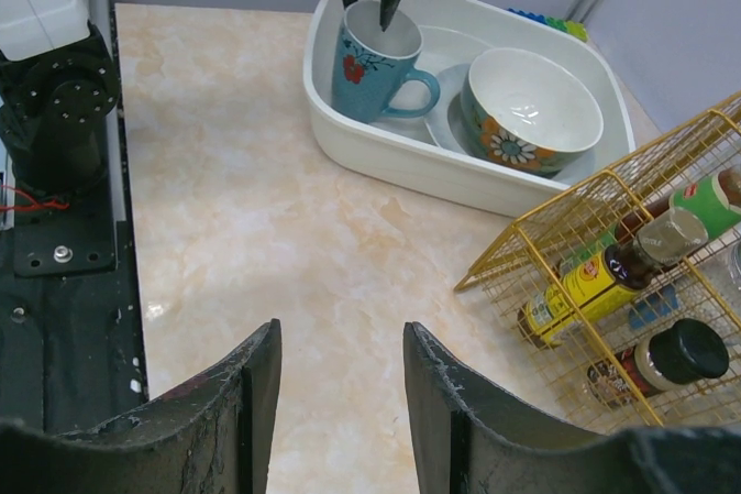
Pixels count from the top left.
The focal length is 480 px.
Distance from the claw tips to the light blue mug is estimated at 35.4 centimetres.
